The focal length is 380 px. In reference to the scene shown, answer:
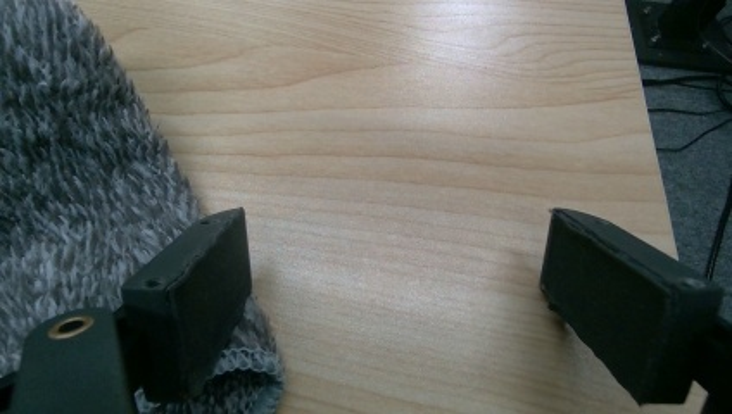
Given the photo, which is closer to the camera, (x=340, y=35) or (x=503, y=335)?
(x=503, y=335)

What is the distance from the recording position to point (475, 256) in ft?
0.385

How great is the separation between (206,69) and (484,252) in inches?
5.13

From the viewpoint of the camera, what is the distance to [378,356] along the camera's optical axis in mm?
104

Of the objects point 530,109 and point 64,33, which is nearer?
point 64,33

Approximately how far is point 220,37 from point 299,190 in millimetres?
88

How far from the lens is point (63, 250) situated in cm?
9.7

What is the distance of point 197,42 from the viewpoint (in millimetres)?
162

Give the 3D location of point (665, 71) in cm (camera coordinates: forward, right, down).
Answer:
(118.3, 96.0, -43.6)

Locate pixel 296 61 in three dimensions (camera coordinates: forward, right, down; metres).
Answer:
(0.157, -0.029, -0.062)

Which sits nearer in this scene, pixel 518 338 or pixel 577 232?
pixel 577 232

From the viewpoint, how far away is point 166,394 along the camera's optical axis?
65 mm

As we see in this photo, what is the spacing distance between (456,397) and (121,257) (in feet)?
0.311

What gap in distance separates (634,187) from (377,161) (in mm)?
90

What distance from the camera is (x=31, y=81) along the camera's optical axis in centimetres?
10.7

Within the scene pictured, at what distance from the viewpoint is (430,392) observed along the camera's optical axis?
3.93 inches

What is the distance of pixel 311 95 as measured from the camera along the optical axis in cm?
14.8
